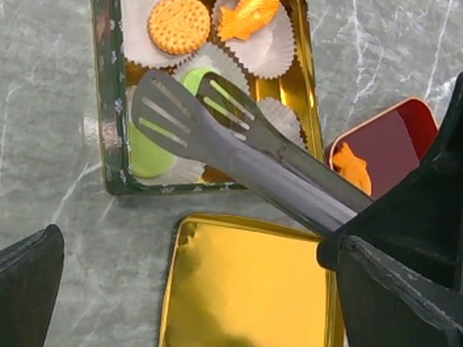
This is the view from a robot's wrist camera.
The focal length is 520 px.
- To bring the round orange cookie to the gold tin near <251, 335>, is the motion to the right or to the left in the image?
A: left
B: right
- B
- For the round orange cookie to reach the gold tin near <251, 335>, which vertical direction in the image does it need to move?
A: down
B: up
- A
